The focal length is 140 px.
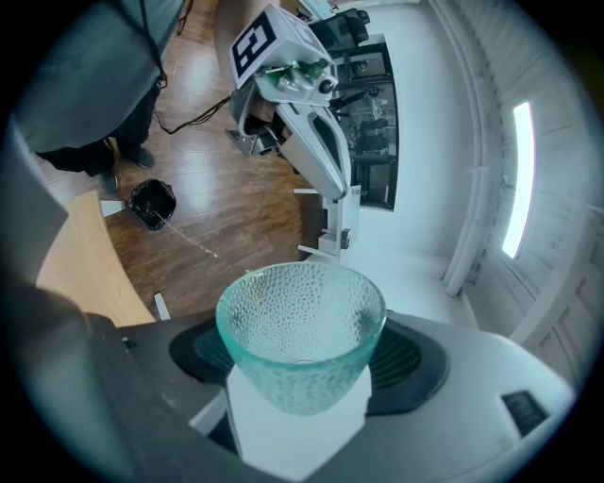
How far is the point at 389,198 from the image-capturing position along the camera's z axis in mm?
2335

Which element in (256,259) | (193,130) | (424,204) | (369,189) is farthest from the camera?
(369,189)

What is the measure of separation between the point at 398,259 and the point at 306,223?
5.308 ft

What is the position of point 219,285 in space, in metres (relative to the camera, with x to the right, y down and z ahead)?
(-0.806, 0.489, 1.232)

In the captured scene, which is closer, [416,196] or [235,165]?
[235,165]

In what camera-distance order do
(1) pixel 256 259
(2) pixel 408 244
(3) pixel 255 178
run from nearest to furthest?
1. (3) pixel 255 178
2. (1) pixel 256 259
3. (2) pixel 408 244

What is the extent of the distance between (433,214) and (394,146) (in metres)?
1.358

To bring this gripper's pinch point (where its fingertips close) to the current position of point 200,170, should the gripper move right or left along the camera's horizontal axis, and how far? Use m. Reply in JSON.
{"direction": "left", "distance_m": 0.789}

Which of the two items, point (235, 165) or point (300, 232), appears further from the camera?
point (300, 232)

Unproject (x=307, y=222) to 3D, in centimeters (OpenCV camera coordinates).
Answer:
(8.5, -22.4, 241.5)

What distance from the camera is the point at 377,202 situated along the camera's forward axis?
261.3 centimetres

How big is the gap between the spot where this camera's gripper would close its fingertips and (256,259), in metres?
1.596

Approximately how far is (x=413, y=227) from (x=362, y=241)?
921 millimetres

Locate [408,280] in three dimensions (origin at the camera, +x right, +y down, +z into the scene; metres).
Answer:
(1.526, 0.656, 1.726)

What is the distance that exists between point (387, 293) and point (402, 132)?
2392 millimetres

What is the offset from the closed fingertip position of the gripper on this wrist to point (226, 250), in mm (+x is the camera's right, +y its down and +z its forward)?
(-709, 92, 1154)

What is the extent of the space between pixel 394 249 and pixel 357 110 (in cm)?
279.1

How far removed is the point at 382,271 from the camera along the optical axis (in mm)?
2018

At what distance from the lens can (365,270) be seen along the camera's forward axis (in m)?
2.089

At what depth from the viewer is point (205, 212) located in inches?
40.48

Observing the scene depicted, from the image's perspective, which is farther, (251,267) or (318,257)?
(318,257)

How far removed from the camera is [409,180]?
6.054 ft

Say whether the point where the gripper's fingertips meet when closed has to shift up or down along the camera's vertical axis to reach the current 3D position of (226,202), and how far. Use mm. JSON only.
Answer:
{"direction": "up", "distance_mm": 349}

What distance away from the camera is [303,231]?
2.350m

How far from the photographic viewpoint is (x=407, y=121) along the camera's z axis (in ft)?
5.076

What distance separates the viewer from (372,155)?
7.537 feet

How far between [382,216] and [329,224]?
1032mm
